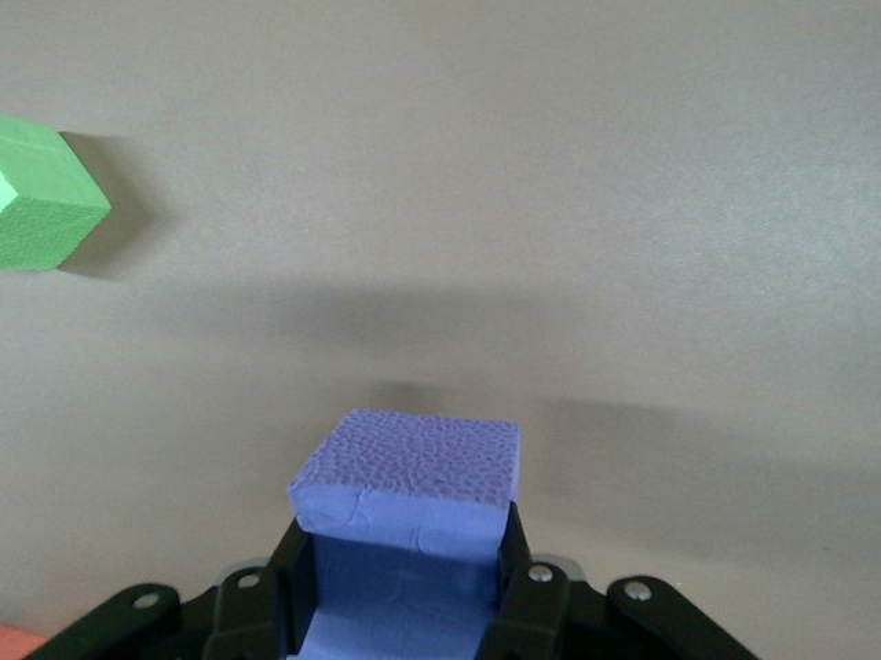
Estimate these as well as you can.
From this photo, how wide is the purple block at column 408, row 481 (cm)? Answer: 5.5 cm
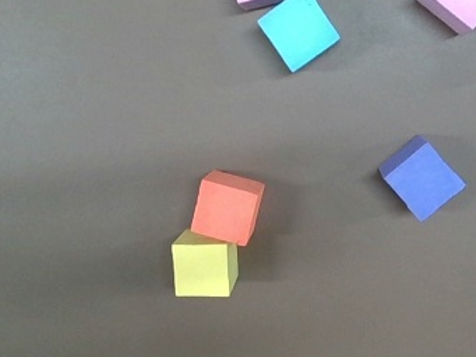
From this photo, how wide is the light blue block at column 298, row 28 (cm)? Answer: 5.7 cm
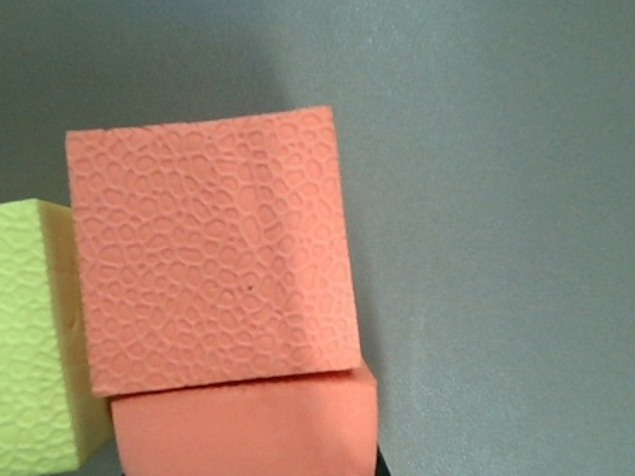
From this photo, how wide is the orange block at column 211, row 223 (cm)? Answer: 5.8 cm
